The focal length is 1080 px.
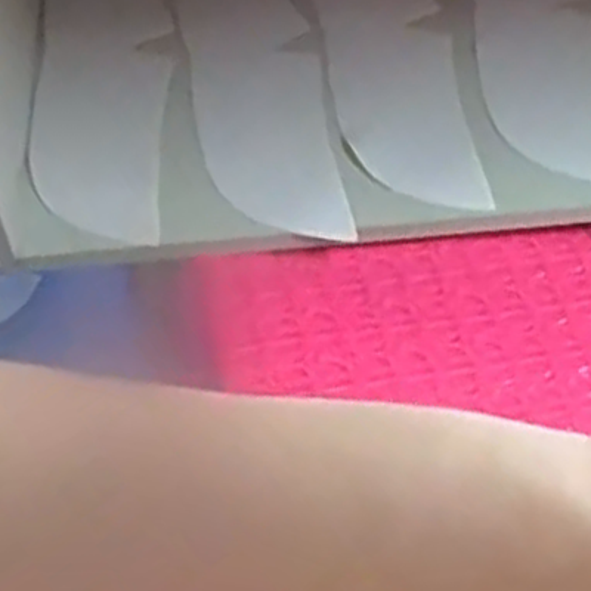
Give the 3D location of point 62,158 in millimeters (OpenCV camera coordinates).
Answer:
(-107, -63, 511)

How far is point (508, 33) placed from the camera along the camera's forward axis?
1.797 feet

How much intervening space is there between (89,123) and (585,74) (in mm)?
242

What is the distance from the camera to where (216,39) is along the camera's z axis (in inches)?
21.88

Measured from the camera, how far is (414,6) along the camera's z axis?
0.566 meters

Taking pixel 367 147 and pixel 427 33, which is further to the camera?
pixel 427 33

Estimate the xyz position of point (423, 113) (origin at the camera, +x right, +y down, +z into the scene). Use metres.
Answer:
(0.061, -0.087, 0.510)

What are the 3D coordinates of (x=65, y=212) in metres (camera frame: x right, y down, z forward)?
(-0.101, -0.037, 0.485)

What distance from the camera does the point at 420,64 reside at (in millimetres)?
537

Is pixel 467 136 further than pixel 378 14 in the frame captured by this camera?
No

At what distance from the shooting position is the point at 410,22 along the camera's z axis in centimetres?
55.9

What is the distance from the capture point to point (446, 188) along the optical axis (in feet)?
1.571

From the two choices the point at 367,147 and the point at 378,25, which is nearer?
the point at 367,147

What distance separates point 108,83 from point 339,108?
11.5cm

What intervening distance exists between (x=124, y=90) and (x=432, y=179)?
160 mm

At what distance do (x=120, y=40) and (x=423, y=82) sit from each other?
15.7 centimetres

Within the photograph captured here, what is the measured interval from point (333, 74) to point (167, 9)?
0.101 m

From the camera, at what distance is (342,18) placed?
0.564 m

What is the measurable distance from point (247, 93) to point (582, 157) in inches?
6.44

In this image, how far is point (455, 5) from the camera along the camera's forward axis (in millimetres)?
566

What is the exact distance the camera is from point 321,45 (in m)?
0.553
